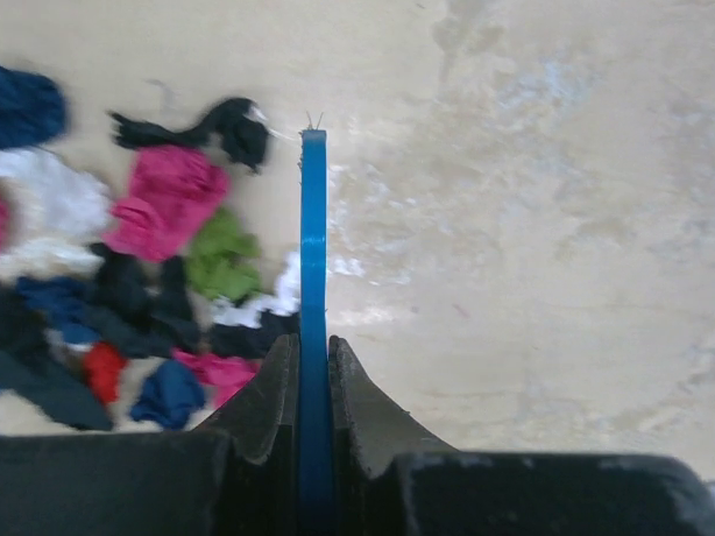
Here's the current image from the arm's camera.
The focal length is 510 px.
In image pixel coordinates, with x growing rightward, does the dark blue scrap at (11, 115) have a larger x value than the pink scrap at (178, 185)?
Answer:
no
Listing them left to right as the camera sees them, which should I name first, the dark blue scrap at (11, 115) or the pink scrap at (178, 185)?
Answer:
the dark blue scrap
